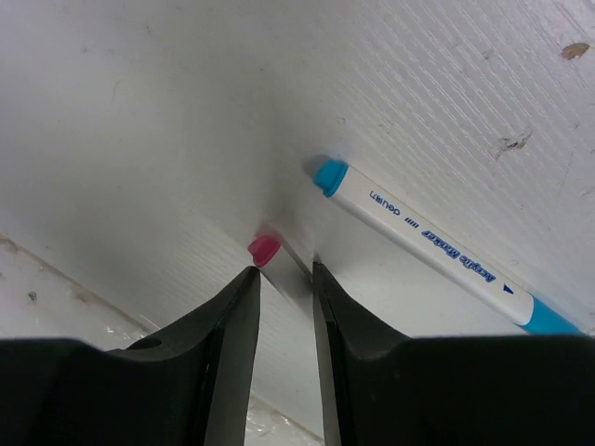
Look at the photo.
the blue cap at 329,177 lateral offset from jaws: 1.5 cm right
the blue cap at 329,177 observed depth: 12.0 cm
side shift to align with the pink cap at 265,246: 0.8 cm left
